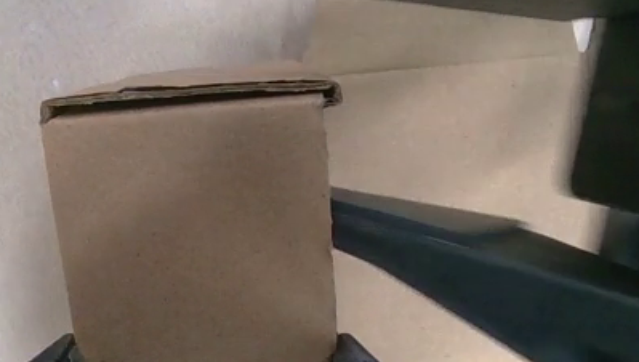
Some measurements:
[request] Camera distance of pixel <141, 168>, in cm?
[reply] approx. 12.0 cm
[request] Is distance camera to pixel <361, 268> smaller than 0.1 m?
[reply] nope
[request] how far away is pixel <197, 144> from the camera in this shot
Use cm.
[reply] approx. 12.1 cm
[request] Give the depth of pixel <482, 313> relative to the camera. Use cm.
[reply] approx. 10.8 cm
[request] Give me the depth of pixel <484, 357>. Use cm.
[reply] approx. 30.3 cm
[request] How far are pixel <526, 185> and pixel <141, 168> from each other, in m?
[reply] approx. 0.217 m
